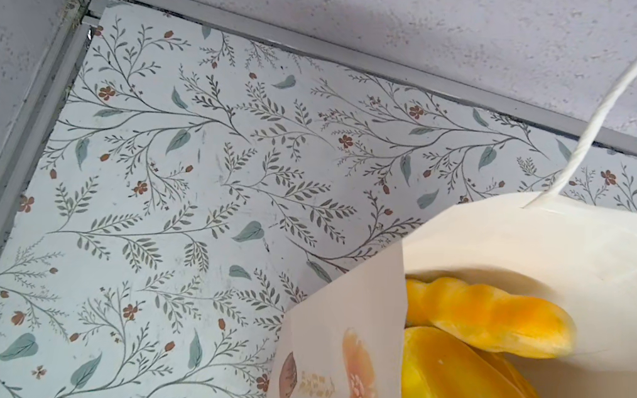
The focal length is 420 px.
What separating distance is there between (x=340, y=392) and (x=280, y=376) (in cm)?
15.8

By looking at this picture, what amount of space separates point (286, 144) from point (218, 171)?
7.8cm

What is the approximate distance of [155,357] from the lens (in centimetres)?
37.1

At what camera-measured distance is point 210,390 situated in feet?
1.218

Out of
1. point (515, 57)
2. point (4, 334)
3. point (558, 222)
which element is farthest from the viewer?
point (515, 57)

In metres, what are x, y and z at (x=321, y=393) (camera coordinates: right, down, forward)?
(0.000, 0.106, 0.242)

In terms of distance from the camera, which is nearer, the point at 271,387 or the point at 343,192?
the point at 271,387

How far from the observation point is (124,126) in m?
0.431

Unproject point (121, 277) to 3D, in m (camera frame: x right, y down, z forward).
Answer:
(-0.188, 0.070, 0.386)

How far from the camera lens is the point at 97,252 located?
0.388 metres

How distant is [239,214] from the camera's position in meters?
0.425

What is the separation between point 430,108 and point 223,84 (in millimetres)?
239

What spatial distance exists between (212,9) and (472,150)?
1.124ft

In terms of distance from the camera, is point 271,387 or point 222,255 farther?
point 222,255

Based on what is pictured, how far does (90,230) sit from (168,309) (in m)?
0.105

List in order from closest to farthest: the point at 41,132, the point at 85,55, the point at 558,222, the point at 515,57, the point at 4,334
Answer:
the point at 558,222 < the point at 4,334 < the point at 41,132 < the point at 85,55 < the point at 515,57

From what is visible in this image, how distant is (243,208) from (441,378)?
0.265 m

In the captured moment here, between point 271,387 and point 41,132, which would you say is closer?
point 271,387

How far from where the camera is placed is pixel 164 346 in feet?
1.230

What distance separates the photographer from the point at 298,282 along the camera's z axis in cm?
41.6

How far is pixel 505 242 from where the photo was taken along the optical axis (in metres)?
0.225

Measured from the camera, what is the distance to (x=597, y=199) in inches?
20.03

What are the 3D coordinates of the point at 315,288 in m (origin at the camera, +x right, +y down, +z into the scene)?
(-0.006, 0.084, 0.417)
